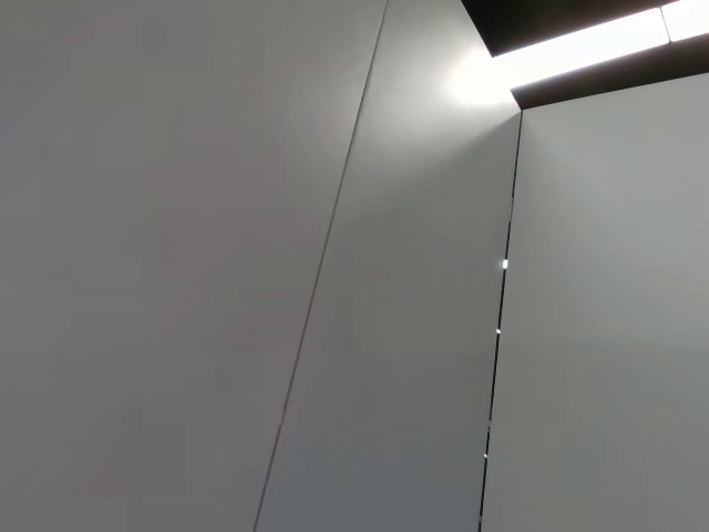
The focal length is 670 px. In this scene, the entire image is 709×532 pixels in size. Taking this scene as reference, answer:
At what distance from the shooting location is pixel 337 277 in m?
0.636

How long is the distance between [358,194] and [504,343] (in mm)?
399

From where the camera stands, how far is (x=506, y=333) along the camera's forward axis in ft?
3.166

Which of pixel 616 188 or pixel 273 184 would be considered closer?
pixel 273 184

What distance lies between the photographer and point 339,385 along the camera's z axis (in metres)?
0.629

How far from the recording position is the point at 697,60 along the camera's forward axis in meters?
2.534

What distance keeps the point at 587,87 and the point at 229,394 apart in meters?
2.784

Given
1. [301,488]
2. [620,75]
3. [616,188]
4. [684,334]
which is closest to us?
[301,488]

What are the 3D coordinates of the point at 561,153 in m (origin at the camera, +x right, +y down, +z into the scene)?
(0.328, -0.177, 1.041)

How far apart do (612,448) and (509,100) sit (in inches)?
21.49

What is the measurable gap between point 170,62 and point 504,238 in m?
0.656

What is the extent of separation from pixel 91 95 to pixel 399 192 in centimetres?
39.0

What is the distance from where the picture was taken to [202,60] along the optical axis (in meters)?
0.503

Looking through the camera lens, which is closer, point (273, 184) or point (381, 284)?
point (273, 184)

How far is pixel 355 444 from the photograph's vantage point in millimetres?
644

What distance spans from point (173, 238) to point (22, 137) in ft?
0.389

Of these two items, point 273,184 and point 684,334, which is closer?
point 273,184

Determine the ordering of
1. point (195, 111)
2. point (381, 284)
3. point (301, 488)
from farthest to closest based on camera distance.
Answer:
point (381, 284) > point (301, 488) > point (195, 111)

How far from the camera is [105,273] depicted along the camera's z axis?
1.389 feet

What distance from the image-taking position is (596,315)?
0.899 meters

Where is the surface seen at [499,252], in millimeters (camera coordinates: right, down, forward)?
(222, -25, 990)

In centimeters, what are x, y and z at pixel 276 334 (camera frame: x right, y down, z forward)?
(-5.8, 5.4, 55.6)

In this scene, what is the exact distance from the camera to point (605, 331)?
2.896ft
